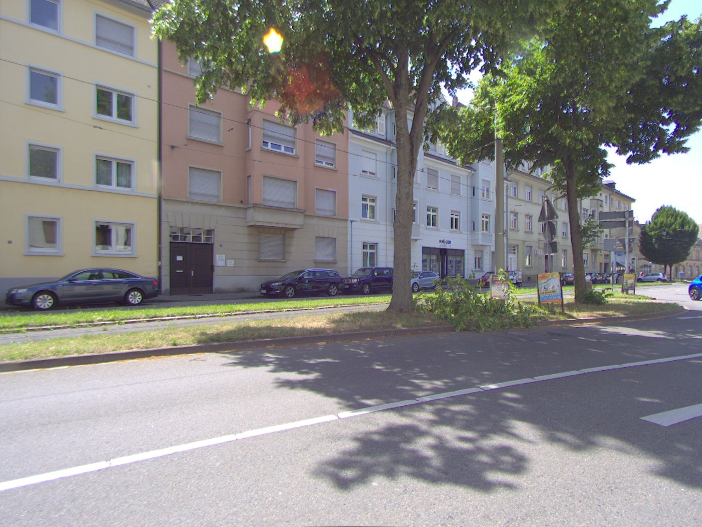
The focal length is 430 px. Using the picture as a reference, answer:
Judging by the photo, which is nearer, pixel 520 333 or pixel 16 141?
pixel 520 333

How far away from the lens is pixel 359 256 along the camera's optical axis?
31548mm

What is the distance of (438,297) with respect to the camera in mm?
11602

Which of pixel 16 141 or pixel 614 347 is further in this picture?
pixel 16 141

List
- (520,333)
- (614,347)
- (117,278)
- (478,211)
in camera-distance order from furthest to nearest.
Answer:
(478,211) > (117,278) > (520,333) > (614,347)

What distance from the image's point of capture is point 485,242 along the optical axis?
4324 centimetres

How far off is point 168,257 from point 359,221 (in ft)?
45.7

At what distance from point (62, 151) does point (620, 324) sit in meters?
22.1

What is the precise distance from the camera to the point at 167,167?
22235mm

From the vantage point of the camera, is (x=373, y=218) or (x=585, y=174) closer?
(x=585, y=174)

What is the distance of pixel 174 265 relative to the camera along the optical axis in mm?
22555

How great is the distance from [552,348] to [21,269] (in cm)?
2016

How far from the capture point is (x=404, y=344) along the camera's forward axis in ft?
26.6

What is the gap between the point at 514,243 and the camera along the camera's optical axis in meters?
48.9

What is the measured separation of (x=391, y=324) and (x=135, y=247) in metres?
16.3

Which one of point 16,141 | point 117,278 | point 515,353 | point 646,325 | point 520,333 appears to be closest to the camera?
point 515,353

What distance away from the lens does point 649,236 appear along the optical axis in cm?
7020

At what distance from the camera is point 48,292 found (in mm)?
15078

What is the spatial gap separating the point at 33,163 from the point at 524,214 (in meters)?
46.6

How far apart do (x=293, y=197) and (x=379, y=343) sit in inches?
773

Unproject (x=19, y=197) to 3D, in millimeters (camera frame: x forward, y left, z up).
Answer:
(18045, 13712, 2606)

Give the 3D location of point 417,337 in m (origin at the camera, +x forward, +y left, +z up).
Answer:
(8.83, -1.38, -1.46)

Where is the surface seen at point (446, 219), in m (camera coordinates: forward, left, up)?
(39.33, -8.74, 3.88)
